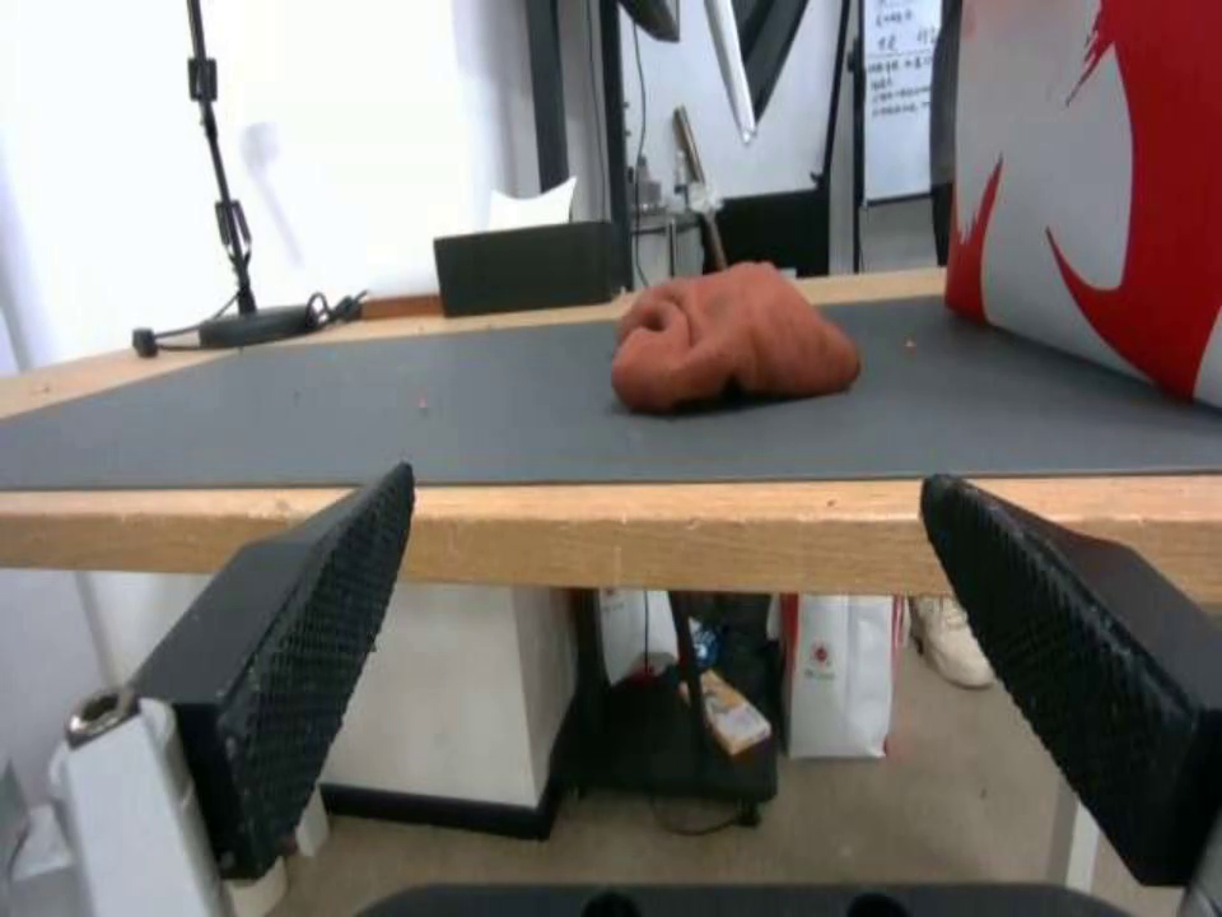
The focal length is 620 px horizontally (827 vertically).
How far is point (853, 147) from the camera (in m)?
2.430
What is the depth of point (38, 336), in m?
1.143
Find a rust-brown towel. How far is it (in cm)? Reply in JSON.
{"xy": [732, 329], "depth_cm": 31.1}
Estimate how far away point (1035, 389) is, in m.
0.299
